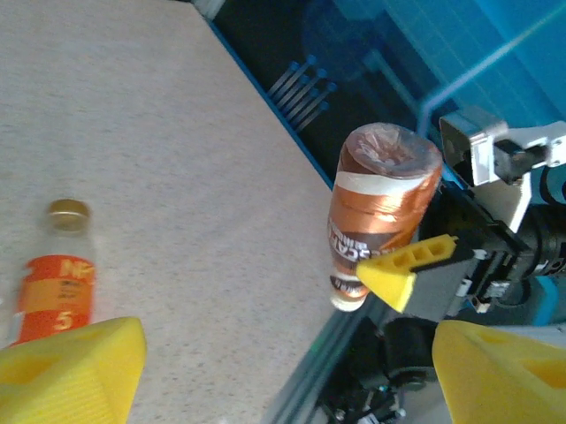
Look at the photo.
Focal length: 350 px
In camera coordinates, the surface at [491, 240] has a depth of 21.0 centimeters.
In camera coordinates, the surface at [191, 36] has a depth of 71.2 centimeters.
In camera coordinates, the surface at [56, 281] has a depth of 28.8 centimeters.
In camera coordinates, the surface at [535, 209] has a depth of 24.9 centimeters.
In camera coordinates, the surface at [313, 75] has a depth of 74.0 centimeters.
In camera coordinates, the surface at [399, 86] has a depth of 66.1 centimeters.
